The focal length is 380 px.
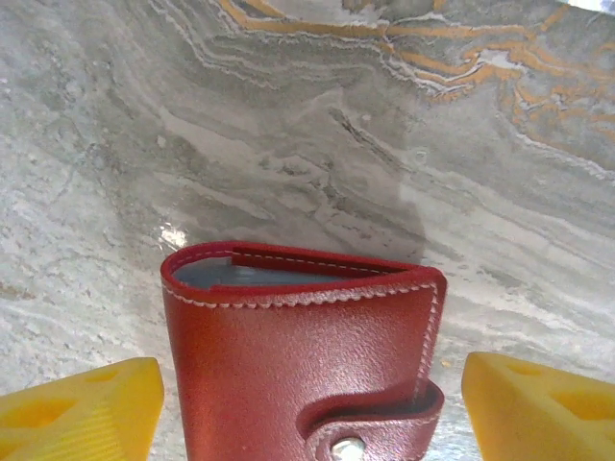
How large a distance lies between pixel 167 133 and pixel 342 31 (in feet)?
0.165

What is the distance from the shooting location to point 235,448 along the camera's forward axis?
0.099 meters

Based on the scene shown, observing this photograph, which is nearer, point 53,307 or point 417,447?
point 417,447

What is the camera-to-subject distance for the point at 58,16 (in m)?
0.087

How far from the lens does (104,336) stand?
12.8cm

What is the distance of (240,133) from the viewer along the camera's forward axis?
96 millimetres

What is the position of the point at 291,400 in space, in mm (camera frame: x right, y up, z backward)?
(-4, -42, -92)

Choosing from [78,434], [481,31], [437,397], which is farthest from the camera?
[437,397]

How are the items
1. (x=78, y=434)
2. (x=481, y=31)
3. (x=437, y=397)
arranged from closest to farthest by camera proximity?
(x=78, y=434), (x=481, y=31), (x=437, y=397)

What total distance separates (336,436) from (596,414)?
0.057 meters

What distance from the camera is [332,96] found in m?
0.091

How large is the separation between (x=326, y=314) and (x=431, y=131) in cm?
5.2

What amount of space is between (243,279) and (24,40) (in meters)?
0.079

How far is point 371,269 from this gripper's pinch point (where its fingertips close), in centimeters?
3.1

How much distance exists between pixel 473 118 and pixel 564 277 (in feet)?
0.183

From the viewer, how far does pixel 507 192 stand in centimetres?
9.8

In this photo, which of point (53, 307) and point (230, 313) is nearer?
point (230, 313)

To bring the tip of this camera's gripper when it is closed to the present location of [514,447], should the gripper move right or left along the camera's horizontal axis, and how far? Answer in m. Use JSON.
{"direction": "right", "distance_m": 0.039}

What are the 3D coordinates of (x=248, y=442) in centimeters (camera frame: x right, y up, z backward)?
(-1.6, -5.6, -9.8)

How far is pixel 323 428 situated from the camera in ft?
0.308

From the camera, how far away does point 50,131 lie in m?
0.099

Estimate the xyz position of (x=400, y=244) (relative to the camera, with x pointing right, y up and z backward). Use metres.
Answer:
(0.026, -0.004, -0.107)

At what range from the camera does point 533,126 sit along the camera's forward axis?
0.298 feet

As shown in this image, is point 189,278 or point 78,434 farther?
point 189,278

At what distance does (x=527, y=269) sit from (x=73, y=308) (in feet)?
0.469

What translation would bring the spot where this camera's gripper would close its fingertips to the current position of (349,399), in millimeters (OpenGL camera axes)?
(9, -7, 0)

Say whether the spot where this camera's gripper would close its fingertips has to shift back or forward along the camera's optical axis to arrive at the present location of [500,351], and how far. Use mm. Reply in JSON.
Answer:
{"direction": "forward", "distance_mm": 27}
